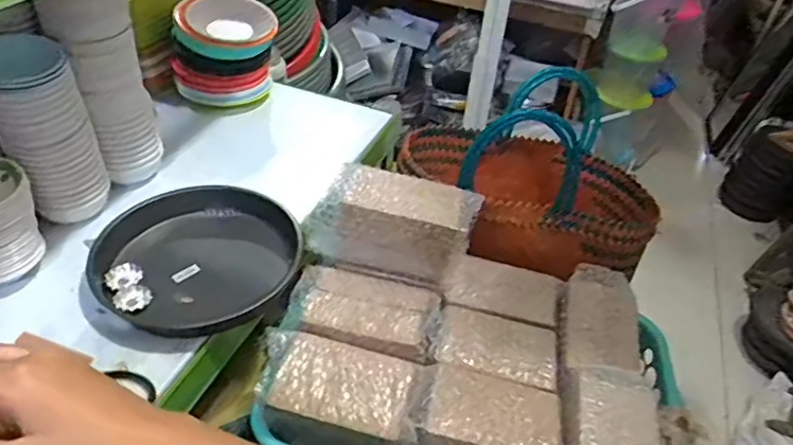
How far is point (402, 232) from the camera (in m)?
0.674
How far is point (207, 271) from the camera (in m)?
0.640
